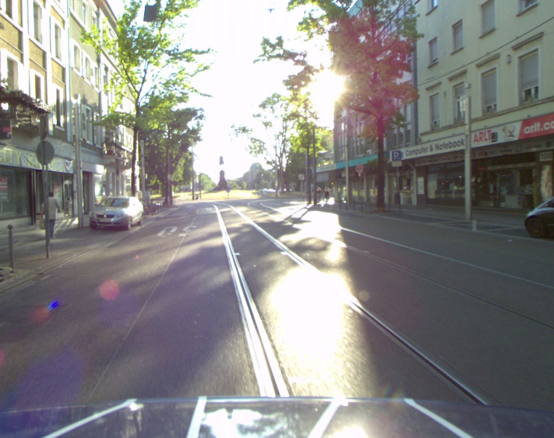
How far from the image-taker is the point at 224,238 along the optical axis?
46.9ft

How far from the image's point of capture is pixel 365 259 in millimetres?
10200

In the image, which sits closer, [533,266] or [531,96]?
[533,266]

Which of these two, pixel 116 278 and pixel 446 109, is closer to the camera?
pixel 116 278

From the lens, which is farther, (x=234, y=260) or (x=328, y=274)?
(x=234, y=260)

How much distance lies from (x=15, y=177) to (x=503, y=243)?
908 inches

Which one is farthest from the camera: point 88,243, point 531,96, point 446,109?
point 446,109

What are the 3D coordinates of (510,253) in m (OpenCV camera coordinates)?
(5.67, 0.82, 11.49)

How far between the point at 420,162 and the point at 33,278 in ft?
88.4

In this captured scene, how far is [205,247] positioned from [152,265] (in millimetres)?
2927

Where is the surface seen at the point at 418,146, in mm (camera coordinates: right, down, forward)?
(8125, -4385, 26015)

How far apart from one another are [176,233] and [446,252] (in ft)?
31.0

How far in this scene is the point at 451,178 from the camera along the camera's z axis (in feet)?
86.5

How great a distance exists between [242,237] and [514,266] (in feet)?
25.6

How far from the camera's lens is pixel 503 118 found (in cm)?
2194

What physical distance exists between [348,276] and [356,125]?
121 feet

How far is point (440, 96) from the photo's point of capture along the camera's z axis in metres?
27.5

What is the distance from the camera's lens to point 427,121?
1138 inches

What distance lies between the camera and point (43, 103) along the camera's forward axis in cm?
1885

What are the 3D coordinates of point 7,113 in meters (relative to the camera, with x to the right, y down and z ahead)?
(-11.81, -4.57, 15.50)

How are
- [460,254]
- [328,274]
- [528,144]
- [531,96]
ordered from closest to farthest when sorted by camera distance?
[328,274], [460,254], [528,144], [531,96]

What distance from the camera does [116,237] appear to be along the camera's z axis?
15.0 m

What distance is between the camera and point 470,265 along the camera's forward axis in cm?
963
